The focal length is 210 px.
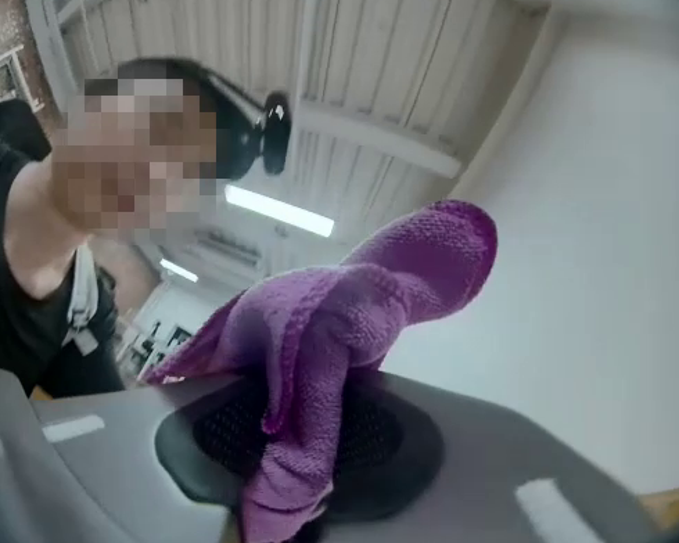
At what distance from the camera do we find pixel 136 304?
3.822 metres

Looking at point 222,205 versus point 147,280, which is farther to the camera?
point 147,280

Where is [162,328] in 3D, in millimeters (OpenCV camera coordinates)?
(-3934, 1374, 3710)

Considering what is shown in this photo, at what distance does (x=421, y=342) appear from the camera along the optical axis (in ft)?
4.934

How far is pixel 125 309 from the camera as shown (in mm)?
3526

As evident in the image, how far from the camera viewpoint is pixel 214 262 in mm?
3732

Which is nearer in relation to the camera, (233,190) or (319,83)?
(319,83)

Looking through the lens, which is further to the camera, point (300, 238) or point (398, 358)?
point (300, 238)

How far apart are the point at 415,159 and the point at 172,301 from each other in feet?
17.913

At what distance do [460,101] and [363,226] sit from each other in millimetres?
1511

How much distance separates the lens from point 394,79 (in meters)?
1.158

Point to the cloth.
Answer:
(320, 327)

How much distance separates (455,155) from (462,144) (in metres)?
0.099

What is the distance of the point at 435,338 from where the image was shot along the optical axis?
1356 mm

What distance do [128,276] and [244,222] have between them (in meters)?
3.887

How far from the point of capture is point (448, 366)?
3.727 feet

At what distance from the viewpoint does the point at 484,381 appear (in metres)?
0.839

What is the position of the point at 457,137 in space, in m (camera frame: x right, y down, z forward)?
(0.937, -0.996, 1.368)
